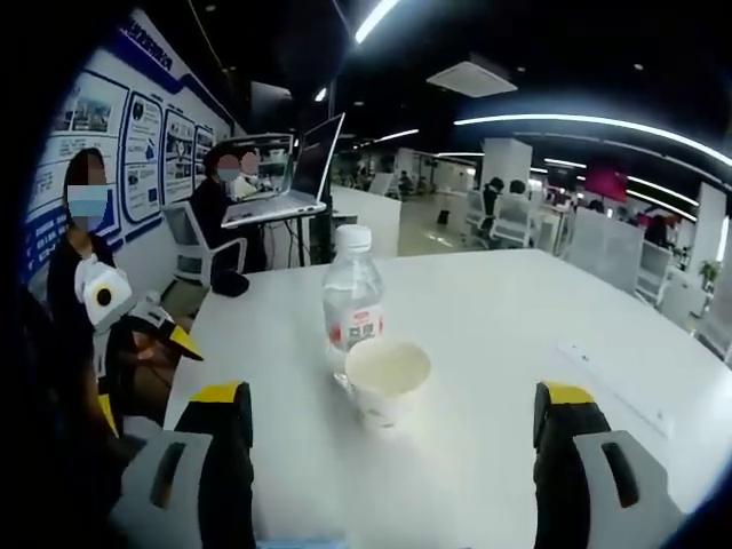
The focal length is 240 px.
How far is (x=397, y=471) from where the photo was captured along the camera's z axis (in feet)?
0.551

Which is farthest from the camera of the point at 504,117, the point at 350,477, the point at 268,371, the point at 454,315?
the point at 504,117

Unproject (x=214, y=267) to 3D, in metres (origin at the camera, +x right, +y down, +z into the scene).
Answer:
(-1.049, -0.066, 1.167)

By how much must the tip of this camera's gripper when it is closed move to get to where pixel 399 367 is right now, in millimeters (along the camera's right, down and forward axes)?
(-4, 19, 65)

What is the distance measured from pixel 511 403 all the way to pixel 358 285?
23.0 cm

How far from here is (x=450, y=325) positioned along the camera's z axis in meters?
0.393

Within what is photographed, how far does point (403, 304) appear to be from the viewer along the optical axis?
0.449 m

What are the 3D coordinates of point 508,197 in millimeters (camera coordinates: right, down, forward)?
(1444, -992, 2616)

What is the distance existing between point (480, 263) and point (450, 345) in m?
0.413

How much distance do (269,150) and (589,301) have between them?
16.855 ft

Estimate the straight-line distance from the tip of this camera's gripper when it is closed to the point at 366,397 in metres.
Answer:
0.062

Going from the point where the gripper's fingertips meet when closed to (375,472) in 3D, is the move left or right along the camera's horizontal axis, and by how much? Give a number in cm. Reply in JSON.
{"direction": "left", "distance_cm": 2.5}

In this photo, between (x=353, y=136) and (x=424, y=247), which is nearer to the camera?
(x=424, y=247)

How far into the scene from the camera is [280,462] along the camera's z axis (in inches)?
6.26

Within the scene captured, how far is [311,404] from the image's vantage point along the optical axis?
0.232m

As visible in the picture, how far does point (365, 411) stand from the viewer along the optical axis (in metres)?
0.182

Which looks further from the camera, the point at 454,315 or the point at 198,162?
the point at 198,162

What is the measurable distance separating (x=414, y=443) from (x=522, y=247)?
2.823 metres

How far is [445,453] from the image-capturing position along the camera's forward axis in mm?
186

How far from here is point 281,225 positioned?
1.592 metres

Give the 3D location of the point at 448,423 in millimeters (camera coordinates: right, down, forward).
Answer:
(62, 155, 220)

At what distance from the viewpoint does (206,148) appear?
2.582 m

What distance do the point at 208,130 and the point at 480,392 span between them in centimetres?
451.1

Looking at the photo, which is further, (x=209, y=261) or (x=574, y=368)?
(x=209, y=261)

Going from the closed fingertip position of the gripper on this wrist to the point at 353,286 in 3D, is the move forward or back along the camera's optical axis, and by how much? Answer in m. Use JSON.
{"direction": "forward", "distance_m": 0.084}

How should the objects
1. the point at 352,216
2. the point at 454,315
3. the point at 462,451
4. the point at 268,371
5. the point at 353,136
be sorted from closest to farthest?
1. the point at 462,451
2. the point at 268,371
3. the point at 454,315
4. the point at 352,216
5. the point at 353,136

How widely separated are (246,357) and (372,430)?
20.0cm
